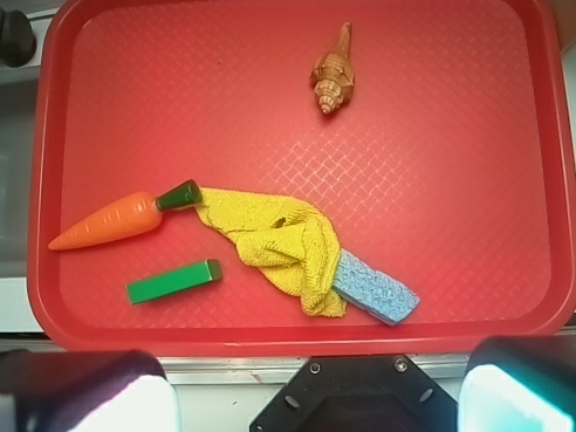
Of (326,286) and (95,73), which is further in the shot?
(95,73)

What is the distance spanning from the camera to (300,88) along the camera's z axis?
312mm

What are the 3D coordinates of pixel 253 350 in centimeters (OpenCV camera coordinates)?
(-2.5, 9.7, 27.6)

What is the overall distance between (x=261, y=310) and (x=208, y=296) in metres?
0.042

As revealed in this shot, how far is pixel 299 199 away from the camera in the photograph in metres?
0.298

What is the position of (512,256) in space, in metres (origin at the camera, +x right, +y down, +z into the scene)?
(0.171, 0.031, 0.282)

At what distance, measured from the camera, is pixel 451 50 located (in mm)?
307

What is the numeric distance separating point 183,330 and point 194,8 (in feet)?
0.871

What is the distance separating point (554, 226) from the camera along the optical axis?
280 millimetres

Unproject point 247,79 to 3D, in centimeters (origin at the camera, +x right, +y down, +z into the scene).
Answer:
(-3.3, -11.1, 31.7)

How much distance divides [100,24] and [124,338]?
267 mm

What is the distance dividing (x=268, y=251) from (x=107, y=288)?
0.463 ft

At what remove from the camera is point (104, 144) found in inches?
12.62

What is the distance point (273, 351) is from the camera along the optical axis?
27.6cm

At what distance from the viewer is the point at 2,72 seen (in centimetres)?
34.6

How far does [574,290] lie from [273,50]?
296mm

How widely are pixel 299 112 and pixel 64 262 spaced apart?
0.225m

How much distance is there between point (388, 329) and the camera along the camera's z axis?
278 millimetres

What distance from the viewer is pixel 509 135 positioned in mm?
294
